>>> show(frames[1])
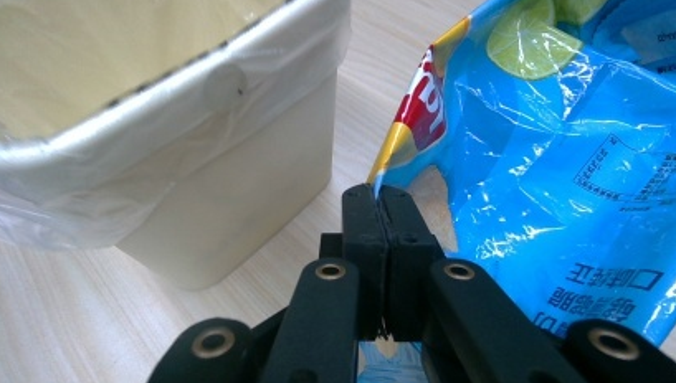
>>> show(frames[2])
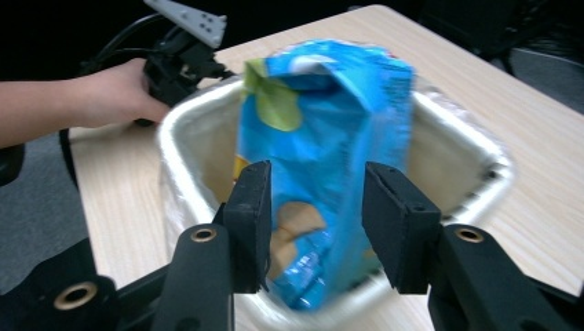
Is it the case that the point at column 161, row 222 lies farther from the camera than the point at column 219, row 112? Yes
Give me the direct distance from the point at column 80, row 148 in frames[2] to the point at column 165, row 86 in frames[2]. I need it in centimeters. The distance from the point at column 80, row 148 in frames[2] to the point at column 165, row 86 in frames[2] is 14.7 cm.
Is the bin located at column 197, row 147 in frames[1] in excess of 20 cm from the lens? No
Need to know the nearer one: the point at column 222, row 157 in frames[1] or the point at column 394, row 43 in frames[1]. Between the point at column 222, row 157 in frames[1] and the point at column 394, row 43 in frames[1], the one more in the foreground is the point at column 222, row 157 in frames[1].
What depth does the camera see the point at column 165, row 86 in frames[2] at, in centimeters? From the lens, the point at column 165, row 86 in frames[2] is about 31.6 cm away.
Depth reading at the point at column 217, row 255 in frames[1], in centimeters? The estimated depth of the point at column 217, row 255 in frames[1] from the camera is 20.8 cm.
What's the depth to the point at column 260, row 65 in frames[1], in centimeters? Seen from the camera, the point at column 260, row 65 in frames[1] lies at a depth of 13.5 cm.
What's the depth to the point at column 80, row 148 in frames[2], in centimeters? The point at column 80, row 148 in frames[2] has a depth from the camera of 36.3 cm.
